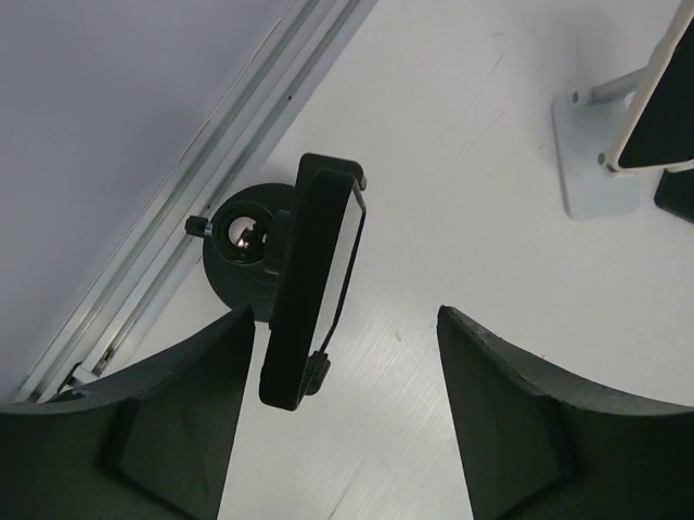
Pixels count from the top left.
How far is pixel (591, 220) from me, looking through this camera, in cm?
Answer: 37.4 centimeters
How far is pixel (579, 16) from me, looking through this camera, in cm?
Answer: 38.0 centimeters
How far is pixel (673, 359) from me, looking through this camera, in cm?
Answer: 37.7 centimeters
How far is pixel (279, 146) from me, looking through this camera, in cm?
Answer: 35.6 centimeters
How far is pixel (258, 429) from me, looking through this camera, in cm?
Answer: 34.7 centimeters
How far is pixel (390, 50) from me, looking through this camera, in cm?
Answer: 36.5 centimeters
